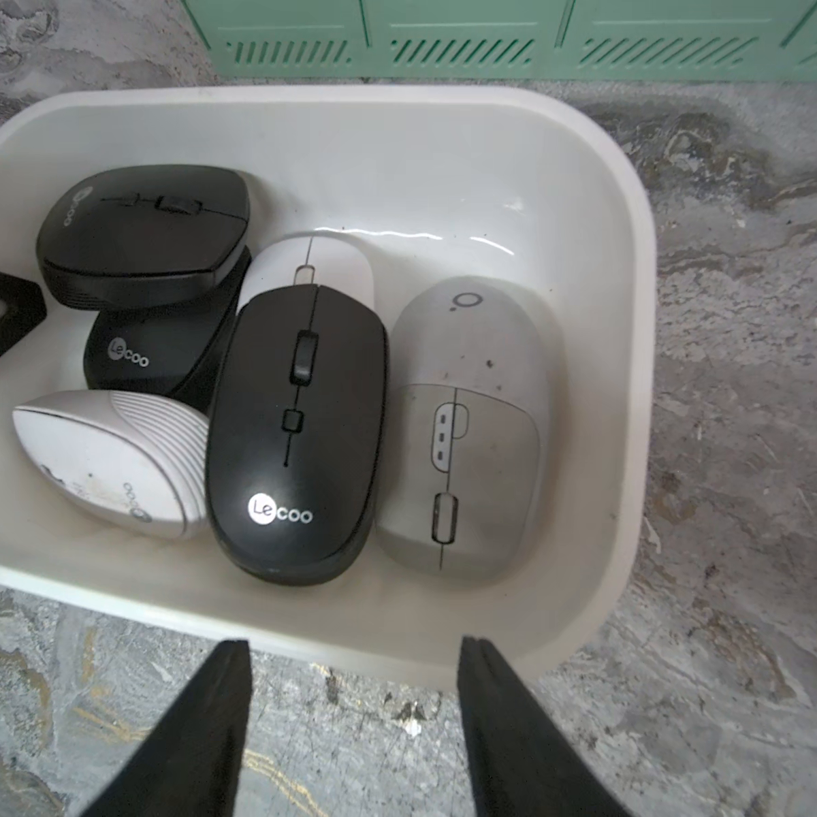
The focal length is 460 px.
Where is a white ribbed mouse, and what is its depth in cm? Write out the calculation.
Position in the image: (113, 459)
Edge pixels: (107, 518), (111, 391)
Apparent size = sqrt((111 - 107)**2 + (518 - 391)**2) = 127 px
Actual size ~ 4.7 cm
Depth = focal length * actual size / apparent size = 460 * 4.7 / 127 = 17.0 cm
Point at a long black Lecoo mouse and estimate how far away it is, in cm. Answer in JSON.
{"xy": [295, 431], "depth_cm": 15.0}
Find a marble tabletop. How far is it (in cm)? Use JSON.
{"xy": [792, 495], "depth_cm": 17.0}
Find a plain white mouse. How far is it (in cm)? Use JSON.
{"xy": [311, 265], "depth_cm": 18.5}
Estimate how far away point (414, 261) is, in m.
0.21
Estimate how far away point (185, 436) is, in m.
0.17
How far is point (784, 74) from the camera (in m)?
0.18
